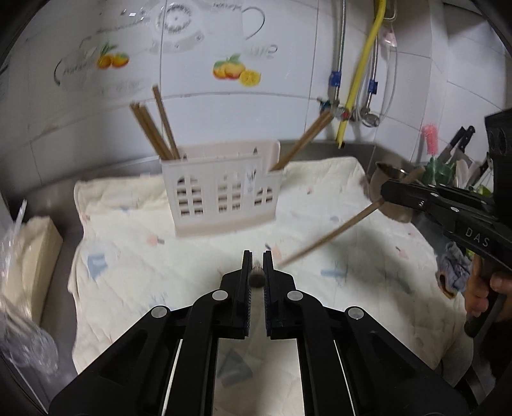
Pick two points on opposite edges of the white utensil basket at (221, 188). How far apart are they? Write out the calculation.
True size ≈ 15.1 cm
Edges: (219, 144), (228, 231)
Size in pixels = sqrt((228 - 219)^2 + (231 - 144)^2) = 87 px
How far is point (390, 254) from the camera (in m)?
0.313
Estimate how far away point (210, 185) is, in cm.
28.0
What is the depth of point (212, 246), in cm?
31.6
